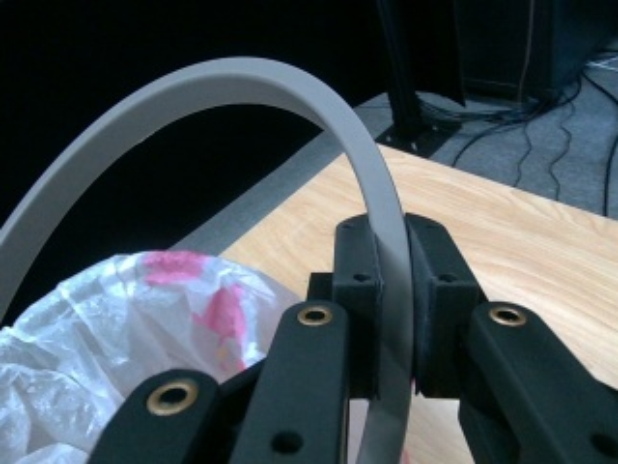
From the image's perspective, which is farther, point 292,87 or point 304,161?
point 304,161

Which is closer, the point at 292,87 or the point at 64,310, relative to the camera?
the point at 292,87

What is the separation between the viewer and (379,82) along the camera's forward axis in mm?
1807

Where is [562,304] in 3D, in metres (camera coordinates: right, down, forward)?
(0.271, 0.078, 0.425)

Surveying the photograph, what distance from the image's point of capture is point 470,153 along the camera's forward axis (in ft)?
5.172

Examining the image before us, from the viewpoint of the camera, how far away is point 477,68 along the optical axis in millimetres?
1620

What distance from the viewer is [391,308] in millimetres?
88

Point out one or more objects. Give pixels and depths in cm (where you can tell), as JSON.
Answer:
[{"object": "bag", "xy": [101, 339], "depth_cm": 30.7}, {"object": "ring", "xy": [224, 91]}]

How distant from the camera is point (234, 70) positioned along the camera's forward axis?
0.155m

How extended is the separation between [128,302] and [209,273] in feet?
0.255

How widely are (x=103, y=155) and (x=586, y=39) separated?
191.4 centimetres

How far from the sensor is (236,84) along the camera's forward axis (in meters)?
0.160

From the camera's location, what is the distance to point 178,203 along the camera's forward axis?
1.442m

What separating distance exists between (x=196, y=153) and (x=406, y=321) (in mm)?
1415

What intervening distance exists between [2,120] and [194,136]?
0.495 m

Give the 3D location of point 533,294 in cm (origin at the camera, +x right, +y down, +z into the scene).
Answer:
(25.0, 7.0, 44.5)

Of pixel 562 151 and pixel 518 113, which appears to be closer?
pixel 562 151

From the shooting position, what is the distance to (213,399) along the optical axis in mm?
60
